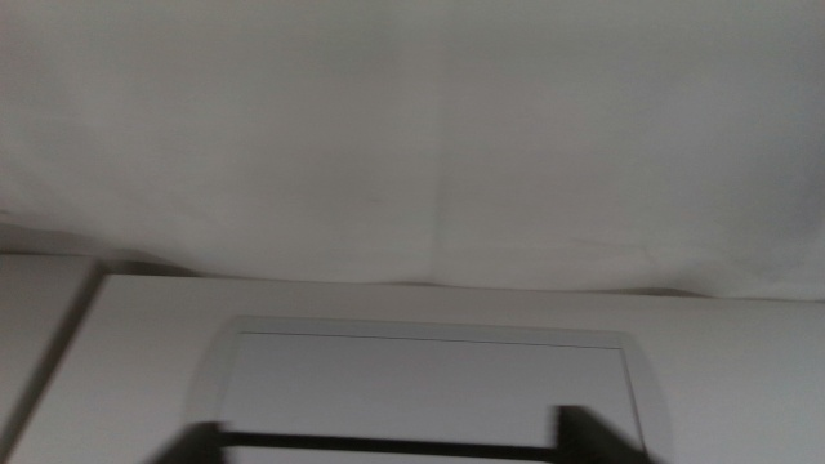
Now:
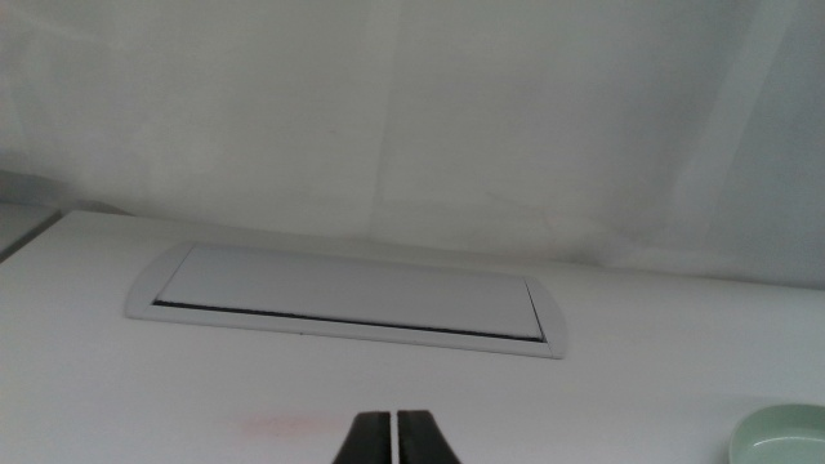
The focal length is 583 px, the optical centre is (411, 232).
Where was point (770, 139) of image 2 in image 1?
out of view
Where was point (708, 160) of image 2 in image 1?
out of view
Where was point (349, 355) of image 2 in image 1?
out of view
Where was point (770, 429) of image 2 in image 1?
out of view
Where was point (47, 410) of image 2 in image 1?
out of view
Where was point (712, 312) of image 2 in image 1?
out of view
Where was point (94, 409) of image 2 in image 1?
out of view
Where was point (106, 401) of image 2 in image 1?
out of view
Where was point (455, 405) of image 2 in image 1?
out of view
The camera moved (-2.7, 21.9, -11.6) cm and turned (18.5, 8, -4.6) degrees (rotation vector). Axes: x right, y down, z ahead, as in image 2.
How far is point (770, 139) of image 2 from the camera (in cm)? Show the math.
Same point in image 1: out of view, so can't triangulate
Depth ≈ 53.5 cm
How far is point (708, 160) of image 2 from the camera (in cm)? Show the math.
Same point in image 1: out of view, so can't triangulate
Depth ≈ 54.5 cm
